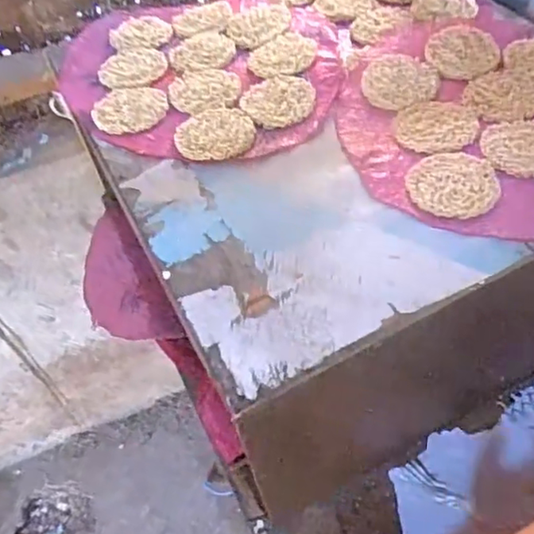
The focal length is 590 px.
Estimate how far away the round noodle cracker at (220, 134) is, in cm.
60.5
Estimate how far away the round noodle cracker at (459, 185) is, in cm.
53.0
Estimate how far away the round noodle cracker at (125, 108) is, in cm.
64.3
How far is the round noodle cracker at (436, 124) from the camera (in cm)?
58.6
